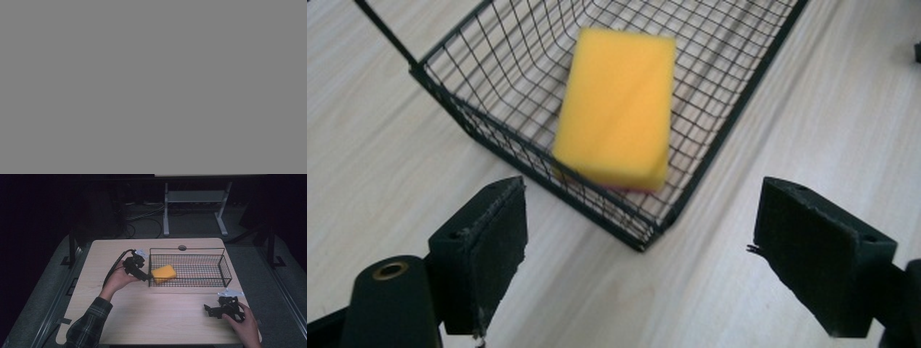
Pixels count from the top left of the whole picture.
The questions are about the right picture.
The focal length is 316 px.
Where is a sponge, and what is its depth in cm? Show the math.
Pixel: (618, 109)
Opposite edges: (564, 101), (669, 116)
Apparent size = √((669 − 564)² + (116 − 101)²) = 106 px
Physical size ≈ 6.8 cm
Depth = focal length × physical size ÷ apparent size = 316 × 6.8 ÷ 106 = 20.3 cm
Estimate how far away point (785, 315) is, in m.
0.190
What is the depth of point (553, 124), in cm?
22.9
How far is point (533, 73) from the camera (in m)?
0.243
